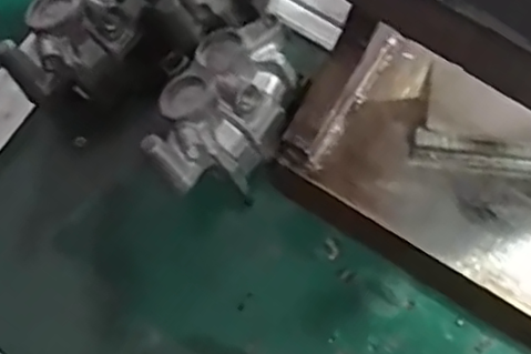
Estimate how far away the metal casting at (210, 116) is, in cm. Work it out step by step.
Opposite edges: (253, 22), (189, 192)
Real size ≈ 10.4 cm
Size in the image = sqrt((253 - 189)^2 + (192 - 22)^2) = 182 px
Focal length ≈ 690 px
Depth = focal length * real size / size in the image = 690 * 10.4 / 182 = 39.4 cm
